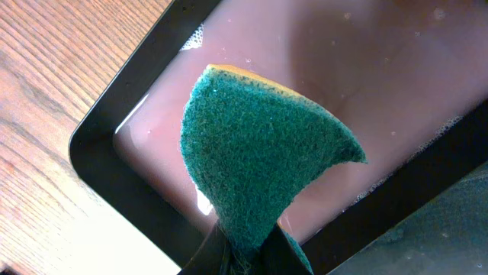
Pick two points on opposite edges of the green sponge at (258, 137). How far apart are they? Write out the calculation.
True size ~ 3.9 cm
Endpoints: (199, 188), (304, 98)
Size in pixels = sqrt((304 - 199)**2 + (188 - 98)**2) = 138 px
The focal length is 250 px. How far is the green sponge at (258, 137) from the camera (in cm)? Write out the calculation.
Distance = focal length * true size / size in pixels = 250 * 3.9 / 138 = 7.1 cm
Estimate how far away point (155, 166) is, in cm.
20.6
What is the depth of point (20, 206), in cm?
23.7
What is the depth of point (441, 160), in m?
0.161
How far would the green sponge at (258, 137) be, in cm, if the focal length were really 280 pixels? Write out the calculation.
Distance = focal length * true size / size in pixels = 280 * 3.9 / 138 = 7.9 cm
